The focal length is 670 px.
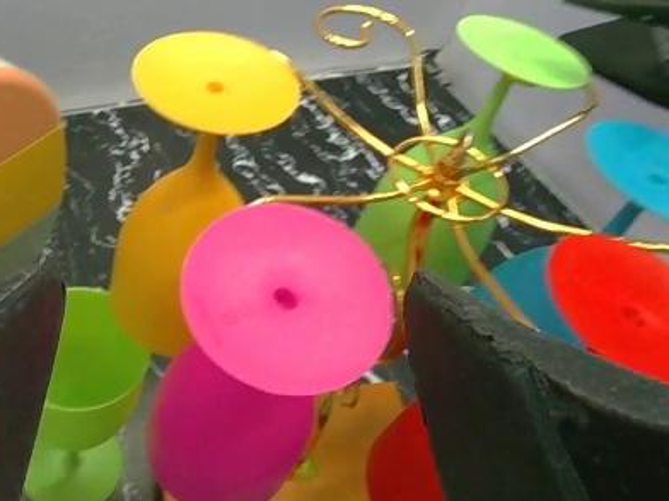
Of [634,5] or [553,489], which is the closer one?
[553,489]

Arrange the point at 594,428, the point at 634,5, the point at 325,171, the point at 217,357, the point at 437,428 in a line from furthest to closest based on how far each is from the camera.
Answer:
the point at 325,171 → the point at 634,5 → the point at 217,357 → the point at 437,428 → the point at 594,428

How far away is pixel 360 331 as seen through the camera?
23.4 centimetres

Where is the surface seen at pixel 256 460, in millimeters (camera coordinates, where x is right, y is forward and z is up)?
(-35, 300, -92)

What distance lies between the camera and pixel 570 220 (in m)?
0.88

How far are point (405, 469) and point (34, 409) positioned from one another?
23.6 centimetres

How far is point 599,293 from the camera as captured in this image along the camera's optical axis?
10.18 inches

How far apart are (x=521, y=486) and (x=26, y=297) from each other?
0.09 m

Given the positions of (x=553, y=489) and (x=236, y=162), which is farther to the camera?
(x=236, y=162)

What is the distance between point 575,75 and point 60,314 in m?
0.31

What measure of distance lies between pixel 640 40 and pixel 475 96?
640 millimetres

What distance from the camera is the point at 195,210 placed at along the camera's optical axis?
324mm

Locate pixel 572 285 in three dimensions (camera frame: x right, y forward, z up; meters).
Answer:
(0.085, 0.256, -0.012)

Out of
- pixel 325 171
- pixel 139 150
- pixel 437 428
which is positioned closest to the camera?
pixel 437 428

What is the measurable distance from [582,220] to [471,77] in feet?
0.94

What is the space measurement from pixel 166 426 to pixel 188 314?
11.1 centimetres

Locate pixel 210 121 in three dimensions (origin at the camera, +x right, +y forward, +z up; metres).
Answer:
(-0.052, 0.272, 0.054)

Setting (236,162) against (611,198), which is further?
(611,198)

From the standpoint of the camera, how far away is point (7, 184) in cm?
44.9

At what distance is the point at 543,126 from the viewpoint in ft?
3.11

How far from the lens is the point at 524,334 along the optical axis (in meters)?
0.11

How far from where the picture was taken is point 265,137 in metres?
0.81

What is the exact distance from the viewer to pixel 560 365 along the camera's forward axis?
0.10 metres
